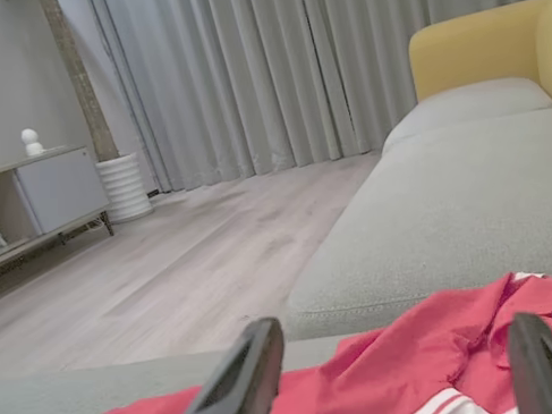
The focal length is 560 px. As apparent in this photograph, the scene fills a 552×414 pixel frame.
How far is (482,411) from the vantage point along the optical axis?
0.275m

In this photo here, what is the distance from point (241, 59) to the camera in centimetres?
391.4

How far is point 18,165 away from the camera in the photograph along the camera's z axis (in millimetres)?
2791

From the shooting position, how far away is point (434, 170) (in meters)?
0.992

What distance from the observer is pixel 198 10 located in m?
3.915

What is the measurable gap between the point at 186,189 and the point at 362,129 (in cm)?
134.6

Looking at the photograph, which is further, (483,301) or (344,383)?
(483,301)

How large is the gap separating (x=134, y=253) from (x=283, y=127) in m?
1.594

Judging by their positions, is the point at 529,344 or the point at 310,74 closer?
the point at 529,344

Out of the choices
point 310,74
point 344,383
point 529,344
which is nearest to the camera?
point 529,344

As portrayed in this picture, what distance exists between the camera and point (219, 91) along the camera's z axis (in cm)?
401.7

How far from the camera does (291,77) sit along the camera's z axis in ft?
12.617

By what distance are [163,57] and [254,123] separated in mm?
710

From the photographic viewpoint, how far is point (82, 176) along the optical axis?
3.139m

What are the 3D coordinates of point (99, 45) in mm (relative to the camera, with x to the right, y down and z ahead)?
(-1112, -1022, 4119)

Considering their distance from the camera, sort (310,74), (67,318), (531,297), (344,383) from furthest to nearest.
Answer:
(310,74) → (67,318) → (531,297) → (344,383)

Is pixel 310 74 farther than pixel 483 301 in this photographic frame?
Yes

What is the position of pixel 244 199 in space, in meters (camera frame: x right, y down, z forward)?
(-0.167, -0.037, 3.328)

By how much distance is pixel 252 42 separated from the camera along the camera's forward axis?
3.859 meters

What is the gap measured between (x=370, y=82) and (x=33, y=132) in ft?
6.311

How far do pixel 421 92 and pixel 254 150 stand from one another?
1.423m

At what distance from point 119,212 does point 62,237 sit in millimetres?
332

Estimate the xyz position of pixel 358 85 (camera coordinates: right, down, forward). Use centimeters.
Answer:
(54.2, -77.5, 372.8)
